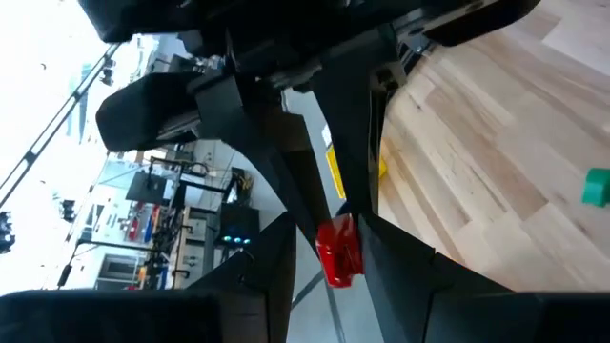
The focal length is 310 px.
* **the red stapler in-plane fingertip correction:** 2 mm right, 9 mm down
